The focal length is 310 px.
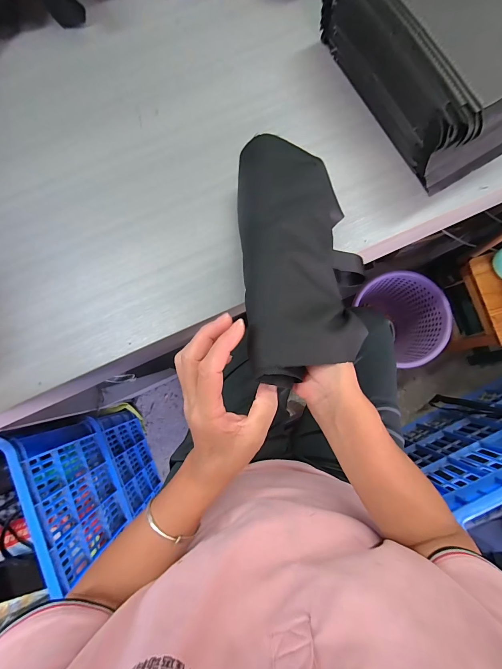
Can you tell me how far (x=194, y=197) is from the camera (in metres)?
0.454

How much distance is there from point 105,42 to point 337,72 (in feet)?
1.191

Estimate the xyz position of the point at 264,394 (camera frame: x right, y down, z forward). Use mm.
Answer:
(12, 53, 276)

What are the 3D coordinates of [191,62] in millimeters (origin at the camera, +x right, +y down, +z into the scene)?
(-91, -421, 482)

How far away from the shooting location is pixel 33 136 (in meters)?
0.460

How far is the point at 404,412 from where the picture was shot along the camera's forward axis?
3.689 ft

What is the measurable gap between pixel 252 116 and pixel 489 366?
118.2cm

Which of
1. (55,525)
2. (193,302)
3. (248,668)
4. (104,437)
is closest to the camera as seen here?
(248,668)

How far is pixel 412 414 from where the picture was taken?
3.666 ft

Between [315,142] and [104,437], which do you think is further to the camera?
[104,437]

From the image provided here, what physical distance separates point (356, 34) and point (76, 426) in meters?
0.913

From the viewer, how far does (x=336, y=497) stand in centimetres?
39.3

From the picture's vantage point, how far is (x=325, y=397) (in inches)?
11.48

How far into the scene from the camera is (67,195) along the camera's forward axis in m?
0.453

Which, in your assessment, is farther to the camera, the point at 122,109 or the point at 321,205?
the point at 122,109

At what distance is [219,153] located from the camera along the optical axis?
46.4 cm

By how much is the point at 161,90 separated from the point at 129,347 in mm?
395

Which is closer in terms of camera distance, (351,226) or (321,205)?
(321,205)

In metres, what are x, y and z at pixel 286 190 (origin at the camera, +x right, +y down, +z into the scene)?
(0.037, -0.150, 0.325)

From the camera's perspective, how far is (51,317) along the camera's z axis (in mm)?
435

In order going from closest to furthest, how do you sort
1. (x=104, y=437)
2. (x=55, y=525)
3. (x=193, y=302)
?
(x=193, y=302) < (x=55, y=525) < (x=104, y=437)

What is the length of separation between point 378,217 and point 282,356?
30.4 centimetres

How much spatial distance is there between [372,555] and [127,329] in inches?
14.87
